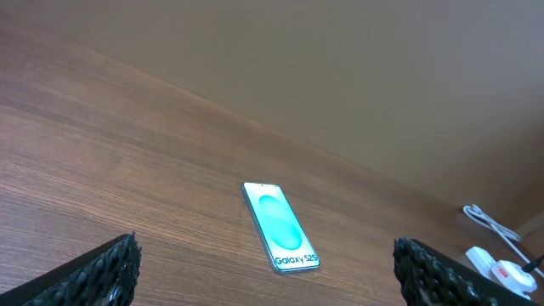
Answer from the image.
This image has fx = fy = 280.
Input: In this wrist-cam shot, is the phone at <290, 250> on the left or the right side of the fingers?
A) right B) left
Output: A)
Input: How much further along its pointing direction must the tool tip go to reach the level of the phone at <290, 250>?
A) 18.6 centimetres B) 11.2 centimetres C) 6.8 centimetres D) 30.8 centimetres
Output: A)
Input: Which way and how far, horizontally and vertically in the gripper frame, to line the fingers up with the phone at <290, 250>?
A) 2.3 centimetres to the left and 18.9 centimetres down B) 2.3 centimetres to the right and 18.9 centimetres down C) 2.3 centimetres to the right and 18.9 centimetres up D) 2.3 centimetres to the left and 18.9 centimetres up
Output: B)
